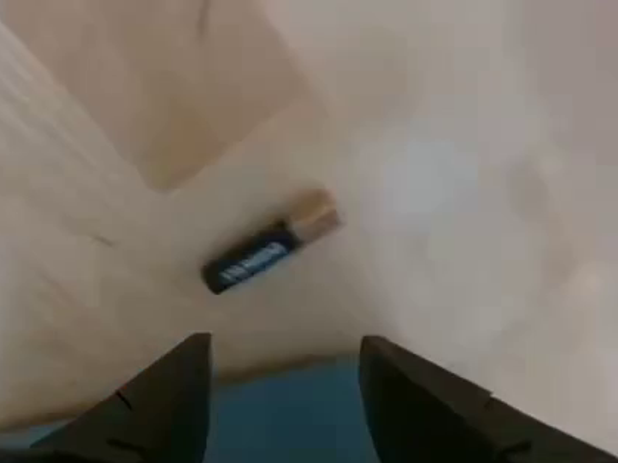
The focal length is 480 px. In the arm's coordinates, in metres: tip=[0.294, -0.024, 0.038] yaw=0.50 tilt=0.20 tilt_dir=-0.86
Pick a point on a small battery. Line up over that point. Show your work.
Small battery: pixel (311, 218)
Going straight down, the gripper lands at: (275, 260)
Error right in the picture ≈ 0.010 m
Error up in the picture ≈ 0.013 m
Picture right, in the arm's axes = (cos(yaw), sin(yaw)) = (cos(0.50), sin(0.50)) = (0.878, 0.479)
Picture up, in the arm's axes = (-sin(yaw), cos(yaw)) = (-0.479, 0.878)
Move = error right × picture right + error up × picture up = 0.010 × (0.878, 0.479) + 0.013 × (-0.479, 0.878) = (0.003, 0.016) m
Goal = tip + move = (0.294, -0.024) + (0.003, 0.016) = (0.297, -0.008) m
Distance to move = √(0.003² + 0.016²) = 0.016 m
Lined up already (within 0.02 m)? 0.016 < 0.02, so yes
